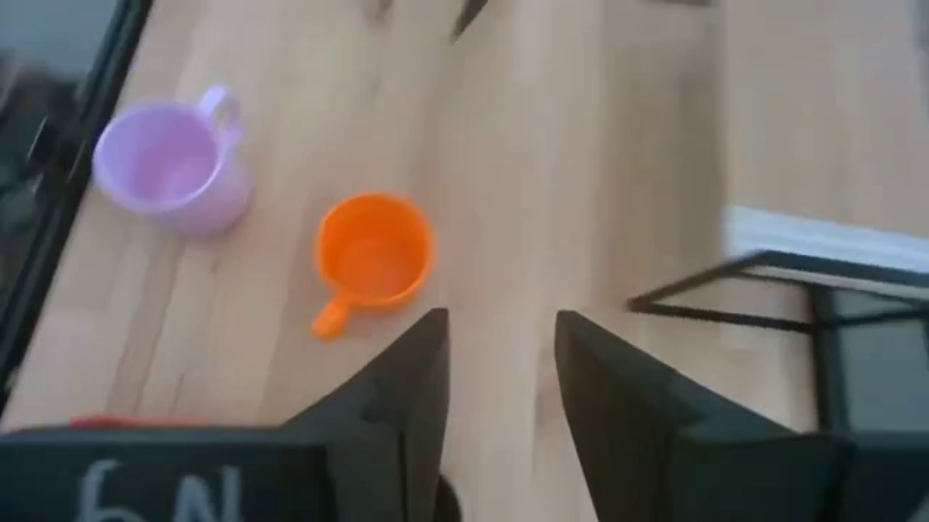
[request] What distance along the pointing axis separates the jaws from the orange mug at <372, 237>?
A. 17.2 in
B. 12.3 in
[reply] B
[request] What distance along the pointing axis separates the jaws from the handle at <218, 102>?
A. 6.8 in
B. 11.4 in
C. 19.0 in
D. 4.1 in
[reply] B
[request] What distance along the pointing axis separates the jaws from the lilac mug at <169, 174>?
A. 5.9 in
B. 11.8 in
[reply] B
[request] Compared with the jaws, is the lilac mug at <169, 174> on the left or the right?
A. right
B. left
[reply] B
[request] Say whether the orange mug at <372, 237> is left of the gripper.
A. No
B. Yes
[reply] B
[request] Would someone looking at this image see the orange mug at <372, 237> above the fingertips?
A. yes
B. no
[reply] A
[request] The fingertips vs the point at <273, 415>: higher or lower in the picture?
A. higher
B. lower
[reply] A
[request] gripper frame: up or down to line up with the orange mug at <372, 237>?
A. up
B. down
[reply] B
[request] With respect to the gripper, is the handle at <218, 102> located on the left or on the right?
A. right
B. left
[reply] B
